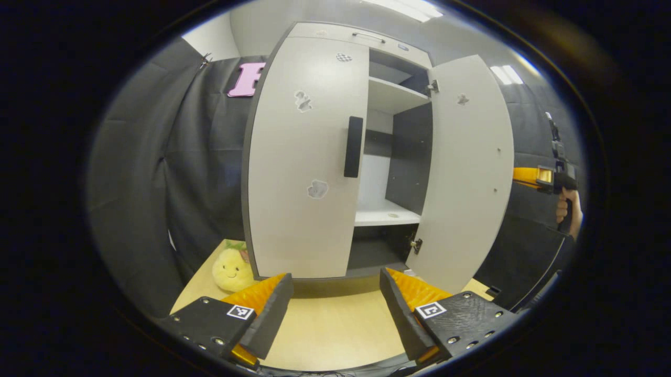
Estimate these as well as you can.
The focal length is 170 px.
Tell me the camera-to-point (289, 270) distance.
Roughly 16.4 inches from the viewpoint.
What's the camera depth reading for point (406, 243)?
It's roughly 23.0 inches from the lens.
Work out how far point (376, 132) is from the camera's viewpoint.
It's 26.6 inches away.
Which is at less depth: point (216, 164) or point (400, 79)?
Point (400, 79) is the nearer one.
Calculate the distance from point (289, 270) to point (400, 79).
Best guess: 37.0 inches.
